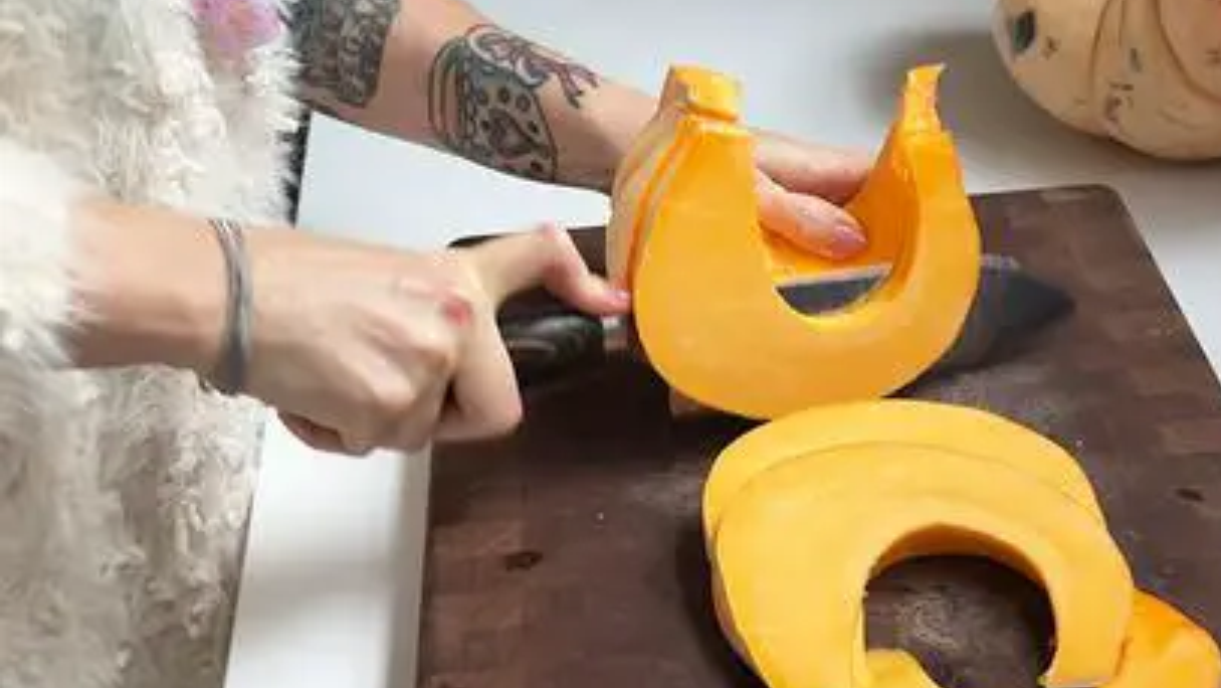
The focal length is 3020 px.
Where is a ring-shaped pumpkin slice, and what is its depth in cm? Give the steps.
Location: (884, 523)
Edges: (716, 565), (1123, 556)
Apparent span = sqrt((1123 - 716)^2 + (565 - 556)^2) = 407 px
Actual span ≈ 16.2 cm
Distance = focal length * actual span / apparent span = 3020 * 16.2 / 407 = 120.2 cm
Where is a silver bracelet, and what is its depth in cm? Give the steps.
Location: (233, 309)
Edges: (233, 221), (233, 393)
Apparent span = 393 - 221 = 172 px
Actual span ≈ 6.5 cm
Distance = focal length * actual span / apparent span = 3020 * 6.5 / 172 = 114.1 cm
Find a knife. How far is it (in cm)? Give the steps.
Location: (809, 294)
Edges: (507, 336), (1068, 300)
Apparent span = sqrt((1068 - 507)^2 + (336 - 300)^2) = 562 px
Actual span ≈ 25.4 cm
Distance = focal length * actual span / apparent span = 3020 * 25.4 / 562 = 136.5 cm
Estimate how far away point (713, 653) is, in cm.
120.1
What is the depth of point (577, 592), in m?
1.24
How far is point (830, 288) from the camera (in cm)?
134.5
